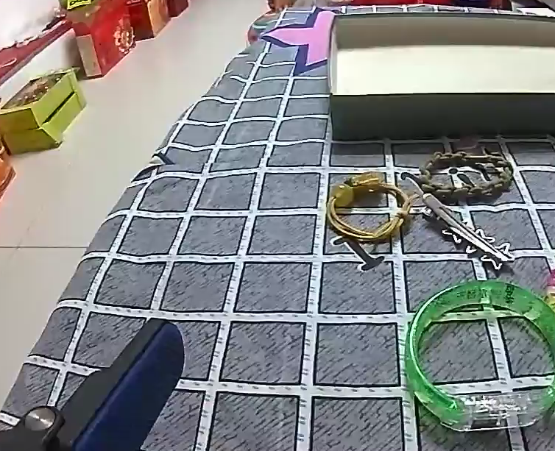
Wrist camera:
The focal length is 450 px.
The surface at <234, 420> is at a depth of 182mm.
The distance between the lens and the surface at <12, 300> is 1052mm.
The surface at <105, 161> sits 1481mm from the camera.
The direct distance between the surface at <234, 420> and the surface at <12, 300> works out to 1120mm.
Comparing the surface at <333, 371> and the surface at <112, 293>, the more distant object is the surface at <112, 293>.
